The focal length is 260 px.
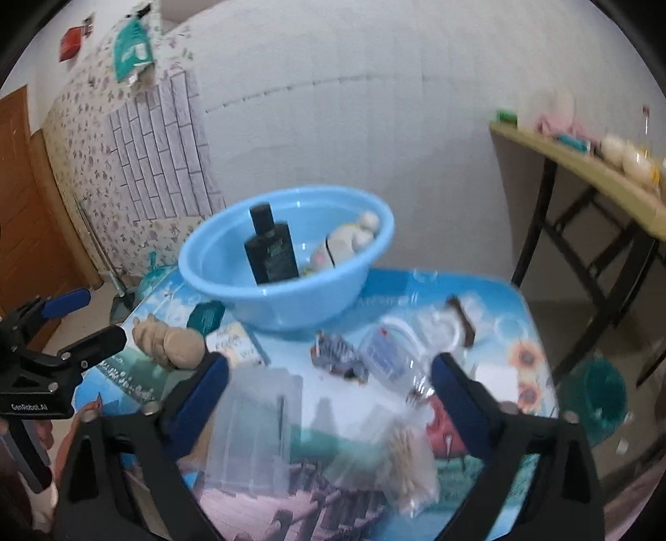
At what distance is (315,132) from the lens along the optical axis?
653 millimetres

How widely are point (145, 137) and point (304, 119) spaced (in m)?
0.694

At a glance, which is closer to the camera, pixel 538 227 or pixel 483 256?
pixel 538 227

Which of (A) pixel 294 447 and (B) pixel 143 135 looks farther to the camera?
(B) pixel 143 135

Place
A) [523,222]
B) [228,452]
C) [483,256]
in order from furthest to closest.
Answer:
[483,256] > [523,222] > [228,452]

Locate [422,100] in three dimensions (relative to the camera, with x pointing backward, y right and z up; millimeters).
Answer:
(-527, 247, 485)

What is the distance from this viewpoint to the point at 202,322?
293mm

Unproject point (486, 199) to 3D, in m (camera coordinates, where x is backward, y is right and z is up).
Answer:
(-0.657, 0.486, 0.254)

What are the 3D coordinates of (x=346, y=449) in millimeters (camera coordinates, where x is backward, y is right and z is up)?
(-173, 13, -135)

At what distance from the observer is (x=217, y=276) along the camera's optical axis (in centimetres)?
30.8

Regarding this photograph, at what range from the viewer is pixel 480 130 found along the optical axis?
0.532m

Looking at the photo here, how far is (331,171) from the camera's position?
2.381 ft

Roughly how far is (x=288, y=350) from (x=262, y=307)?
0.064 meters

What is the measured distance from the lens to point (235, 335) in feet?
0.831

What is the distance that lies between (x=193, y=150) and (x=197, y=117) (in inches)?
4.99

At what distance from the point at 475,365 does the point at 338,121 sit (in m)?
0.685

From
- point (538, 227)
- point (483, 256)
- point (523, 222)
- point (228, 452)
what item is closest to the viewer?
point (228, 452)

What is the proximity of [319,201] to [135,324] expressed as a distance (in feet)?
1.035

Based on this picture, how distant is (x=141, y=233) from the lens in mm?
1067

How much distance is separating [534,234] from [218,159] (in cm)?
104.6

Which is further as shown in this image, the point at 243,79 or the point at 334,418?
the point at 243,79

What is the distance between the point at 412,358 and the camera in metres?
0.198

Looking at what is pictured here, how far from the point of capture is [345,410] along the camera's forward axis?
7.94 inches
